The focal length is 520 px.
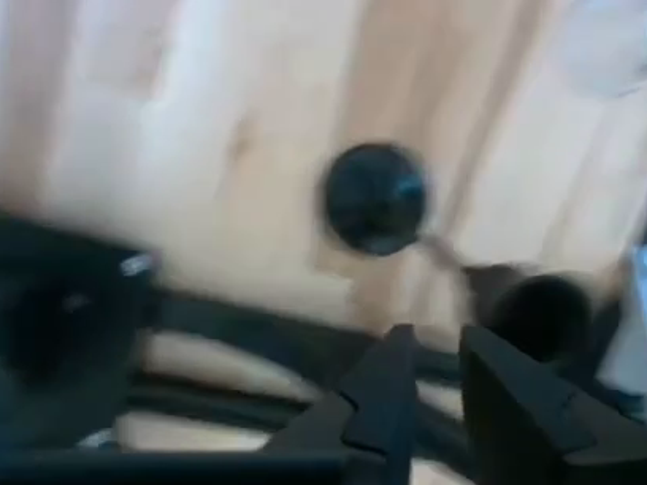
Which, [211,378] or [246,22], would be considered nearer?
[246,22]

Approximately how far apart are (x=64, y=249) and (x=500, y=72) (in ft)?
0.867

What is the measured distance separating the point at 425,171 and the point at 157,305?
0.174 m

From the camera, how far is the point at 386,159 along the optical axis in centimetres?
30.9

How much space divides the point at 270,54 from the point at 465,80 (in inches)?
4.52

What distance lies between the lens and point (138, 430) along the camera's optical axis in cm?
32.9

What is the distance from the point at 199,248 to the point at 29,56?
4.95 inches

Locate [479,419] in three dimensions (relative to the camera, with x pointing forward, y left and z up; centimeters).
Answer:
(8.6, -2.7, -3.1)

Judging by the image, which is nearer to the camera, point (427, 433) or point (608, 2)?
point (427, 433)

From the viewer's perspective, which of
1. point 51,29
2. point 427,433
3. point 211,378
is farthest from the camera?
point 211,378

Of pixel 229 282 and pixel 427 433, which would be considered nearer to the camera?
pixel 427 433

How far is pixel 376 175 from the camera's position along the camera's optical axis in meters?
0.309

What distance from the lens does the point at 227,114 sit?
0.297 m

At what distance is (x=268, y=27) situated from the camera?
0.289m

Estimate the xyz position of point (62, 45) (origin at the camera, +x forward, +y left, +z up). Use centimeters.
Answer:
(28.1, 13.0, 9.9)

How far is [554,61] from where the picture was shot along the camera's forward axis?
0.307 meters

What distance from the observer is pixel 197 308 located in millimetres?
300

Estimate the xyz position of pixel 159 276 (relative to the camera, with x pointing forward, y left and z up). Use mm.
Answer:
(315, 94, -20)

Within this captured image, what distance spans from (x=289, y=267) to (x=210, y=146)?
0.274 ft

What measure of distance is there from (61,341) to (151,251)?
64 mm

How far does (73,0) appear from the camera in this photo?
0.277m

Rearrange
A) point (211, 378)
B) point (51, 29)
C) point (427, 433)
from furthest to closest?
point (211, 378) → point (51, 29) → point (427, 433)

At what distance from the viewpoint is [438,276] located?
0.335m
